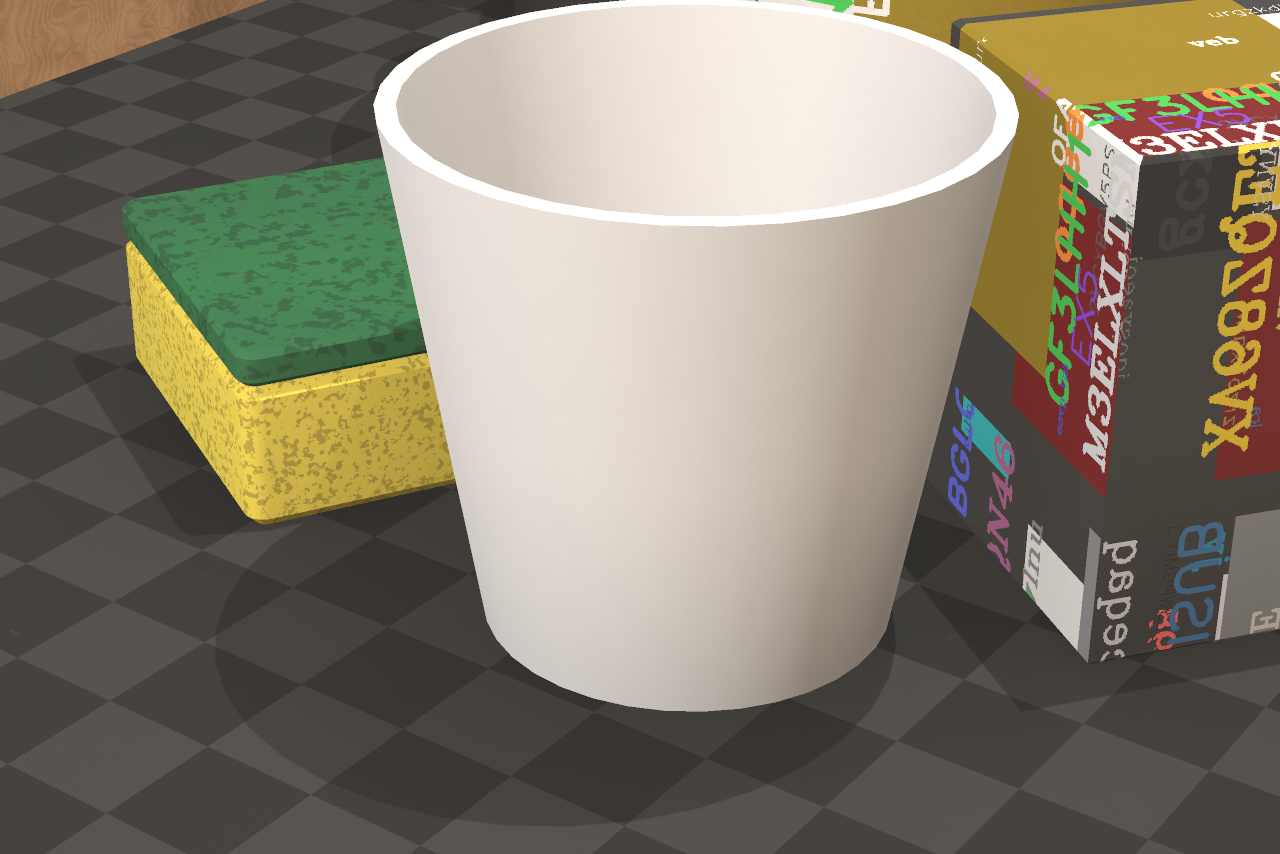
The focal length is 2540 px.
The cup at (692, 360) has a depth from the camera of 32.0 centimetres.
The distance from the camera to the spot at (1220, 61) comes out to 36.3 centimetres.
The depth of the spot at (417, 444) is 40.6 centimetres.
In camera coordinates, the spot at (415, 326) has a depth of 39.7 centimetres.
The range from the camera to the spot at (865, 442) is 33.7 centimetres.
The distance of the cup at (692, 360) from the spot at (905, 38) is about 7.6 centimetres.
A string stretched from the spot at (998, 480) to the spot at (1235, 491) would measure 4.0 centimetres.
